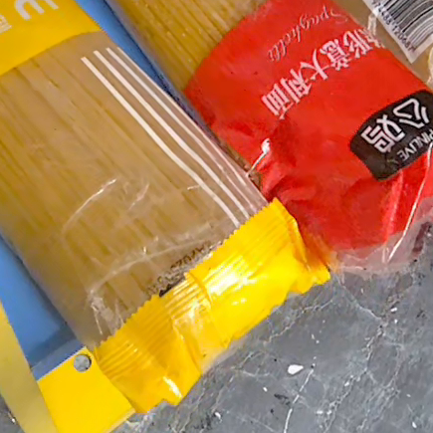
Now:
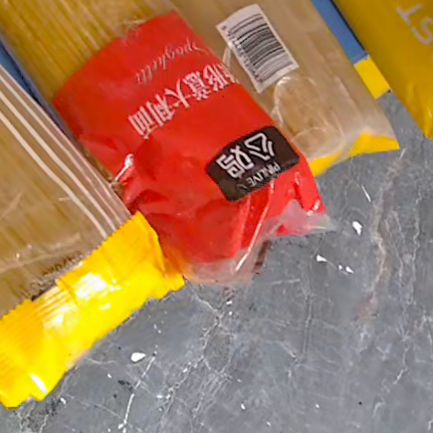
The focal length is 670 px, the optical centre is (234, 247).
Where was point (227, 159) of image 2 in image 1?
[373, 132]
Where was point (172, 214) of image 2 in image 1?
[314, 200]
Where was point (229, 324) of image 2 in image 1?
[395, 334]
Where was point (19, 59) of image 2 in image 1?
[150, 53]
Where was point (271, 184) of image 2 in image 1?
[427, 156]
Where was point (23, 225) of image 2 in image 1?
[150, 217]
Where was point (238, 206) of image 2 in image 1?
[389, 184]
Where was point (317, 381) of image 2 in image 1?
out of view
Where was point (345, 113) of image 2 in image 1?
out of view
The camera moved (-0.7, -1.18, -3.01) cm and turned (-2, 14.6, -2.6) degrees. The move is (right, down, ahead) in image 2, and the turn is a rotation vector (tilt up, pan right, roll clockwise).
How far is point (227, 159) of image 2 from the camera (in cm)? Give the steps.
Match in image 1: (373, 132)
Lens distortion: small, but non-square pixels can throw off triangulation
Depth by eye ≈ 26.7 cm
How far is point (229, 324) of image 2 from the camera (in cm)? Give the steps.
Match in image 1: (395, 334)
Lens distortion: small, but non-square pixels can throw off triangulation
Depth by eye ≈ 45.4 cm
